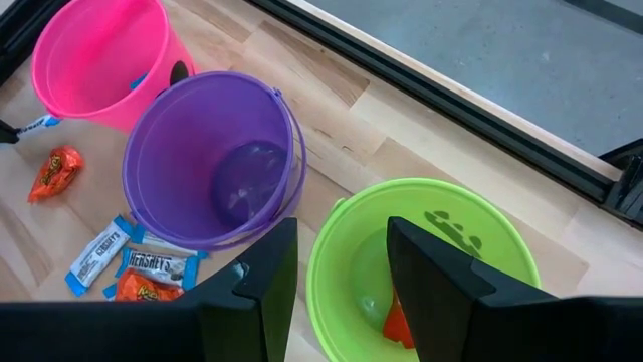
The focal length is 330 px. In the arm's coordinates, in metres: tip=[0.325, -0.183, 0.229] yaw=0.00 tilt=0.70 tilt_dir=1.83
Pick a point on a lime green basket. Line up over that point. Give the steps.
Lime green basket: pixel (364, 255)
Going straight down, the gripper lands at: (380, 269)
Error right in the image ≈ -0.015 m
Error up in the image ≈ 0.013 m
Image right, in the arm's axes = (cos(yaw), sin(yaw)) = (cos(0.00), sin(0.00)) = (1.000, 0.000)
Image up, in the arm's axes = (-sin(yaw), cos(yaw)) = (0.000, 1.000)
Move = error right × image right + error up × image up = -0.015 × (1.000, 0.000) + 0.013 × (0.000, 1.000) = (-0.015, 0.013) m
Target = tip + move = (0.325, -0.183) + (-0.015, 0.013) = (0.310, -0.170) m
Distance to move = √((-0.015)² + 0.013²) = 0.01985 m
Already lined up (within 0.02 m)? 0.01985 < 0.02, so yes
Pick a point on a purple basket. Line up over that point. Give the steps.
Purple basket: pixel (212, 151)
Going straight down, the gripper lands at: (380, 269)
Error right in the image ≈ -0.172 m
Error up in the image ≈ 0.124 m
Image right, in the arm's axes = (cos(yaw), sin(yaw)) = (cos(0.00), sin(0.00)) = (1.000, 0.000)
Image up, in the arm's axes = (-sin(yaw), cos(yaw)) = (0.000, 1.000)
Move = error right × image right + error up × image up = -0.172 × (1.000, 0.000) + 0.124 × (0.000, 1.000) = (-0.172, 0.124) m
Target = tip + move = (0.325, -0.183) + (-0.172, 0.124) = (0.153, -0.059) m
Distance to move = √((-0.172)² + 0.124²) = 0.212 m
Already lined up (within 0.02 m)? 0.212 ≥ 0.02, so no
